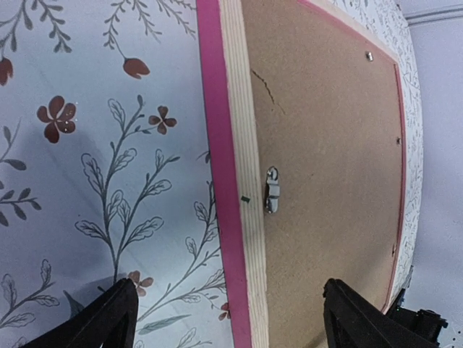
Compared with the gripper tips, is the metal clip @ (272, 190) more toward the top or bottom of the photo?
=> top
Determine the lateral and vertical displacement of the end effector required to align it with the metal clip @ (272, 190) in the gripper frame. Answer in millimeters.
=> right: 22 millimeters, up: 22 millimeters
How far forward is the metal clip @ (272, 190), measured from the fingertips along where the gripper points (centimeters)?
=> 4.9 centimeters
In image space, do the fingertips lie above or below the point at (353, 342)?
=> above
